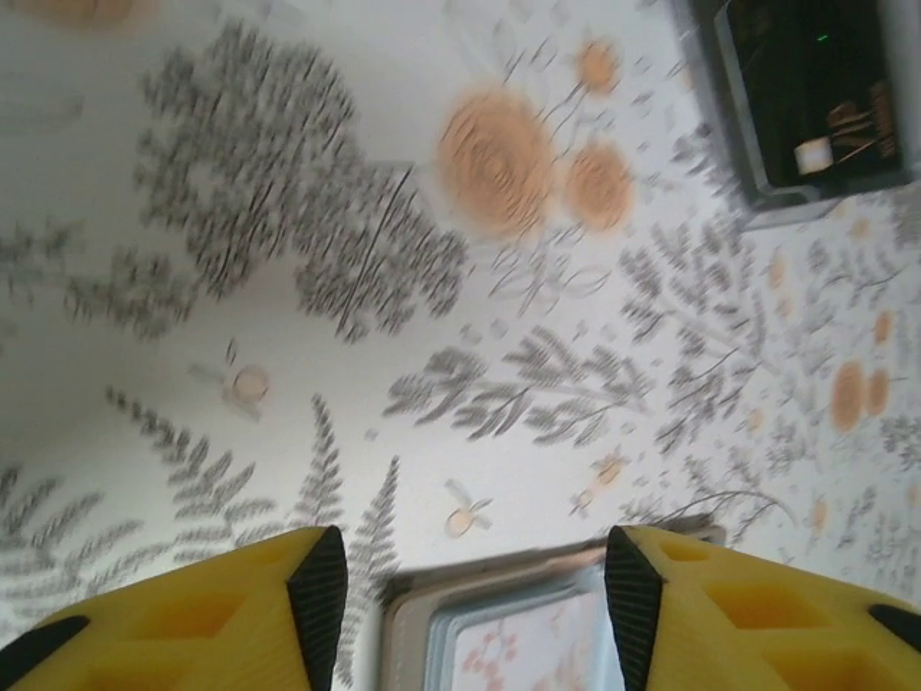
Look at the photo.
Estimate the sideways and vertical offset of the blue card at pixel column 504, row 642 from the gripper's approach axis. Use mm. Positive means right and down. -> [10, 79]
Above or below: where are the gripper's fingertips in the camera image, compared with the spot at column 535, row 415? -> Below.
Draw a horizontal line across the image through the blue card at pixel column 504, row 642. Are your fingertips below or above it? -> Above.
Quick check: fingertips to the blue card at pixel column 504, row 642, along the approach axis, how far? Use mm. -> 41
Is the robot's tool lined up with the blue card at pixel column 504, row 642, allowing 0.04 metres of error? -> No.
